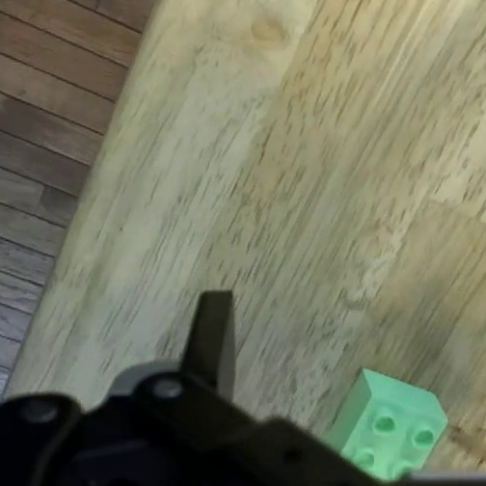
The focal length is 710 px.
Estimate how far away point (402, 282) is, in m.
0.259
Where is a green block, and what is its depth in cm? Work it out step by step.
Position in the image: (390, 424)
Opposite edges: (344, 401), (430, 451)
Span in pixels = √((430 - 344)² + (451 - 401)²) = 99 px
Actual span ≈ 3.5 cm
Depth = focal length · actual span / span in pixels = 710 · 3.5 / 99 = 25.1 cm
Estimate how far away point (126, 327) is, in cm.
25.4
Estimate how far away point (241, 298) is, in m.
0.254
